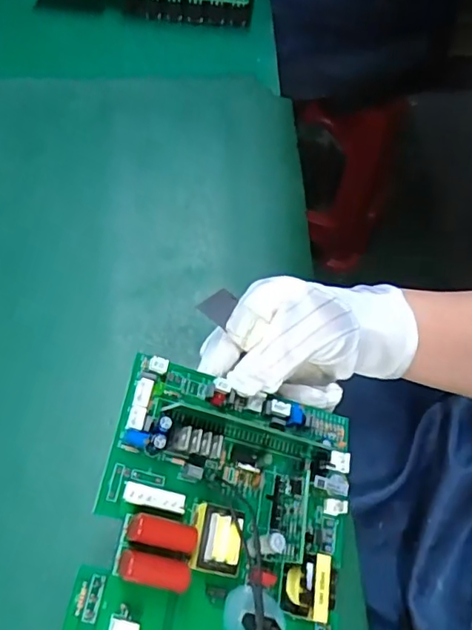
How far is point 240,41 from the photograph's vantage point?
532 mm

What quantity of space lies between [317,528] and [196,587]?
68 mm

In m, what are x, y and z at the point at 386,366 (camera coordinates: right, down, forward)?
(0.099, 0.033, 0.360)

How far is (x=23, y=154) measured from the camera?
44.0 centimetres

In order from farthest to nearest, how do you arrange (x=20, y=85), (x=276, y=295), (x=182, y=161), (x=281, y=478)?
(x=20, y=85) → (x=182, y=161) → (x=276, y=295) → (x=281, y=478)

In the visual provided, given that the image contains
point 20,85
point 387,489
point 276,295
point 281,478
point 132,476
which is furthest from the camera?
point 20,85

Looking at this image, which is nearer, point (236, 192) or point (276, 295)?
point (276, 295)

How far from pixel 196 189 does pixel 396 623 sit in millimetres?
357

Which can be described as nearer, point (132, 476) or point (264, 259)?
point (132, 476)

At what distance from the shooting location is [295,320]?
0.300 meters

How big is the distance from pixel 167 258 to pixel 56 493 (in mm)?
175

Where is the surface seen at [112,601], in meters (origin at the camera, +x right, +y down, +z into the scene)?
(-0.051, 0.117, 0.230)

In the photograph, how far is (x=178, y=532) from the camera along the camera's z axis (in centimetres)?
23.2

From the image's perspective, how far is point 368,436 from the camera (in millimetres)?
430

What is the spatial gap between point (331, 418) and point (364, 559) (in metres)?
0.175

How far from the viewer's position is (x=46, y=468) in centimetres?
33.0

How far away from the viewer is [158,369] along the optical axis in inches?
10.57

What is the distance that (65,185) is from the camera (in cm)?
42.1

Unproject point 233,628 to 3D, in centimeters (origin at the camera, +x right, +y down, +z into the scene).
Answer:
(-0.2, 13.7, 24.7)

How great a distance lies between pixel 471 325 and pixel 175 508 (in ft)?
0.760

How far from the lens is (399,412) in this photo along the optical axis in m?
0.439

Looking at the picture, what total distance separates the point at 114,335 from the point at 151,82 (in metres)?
0.265

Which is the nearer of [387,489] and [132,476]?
[132,476]
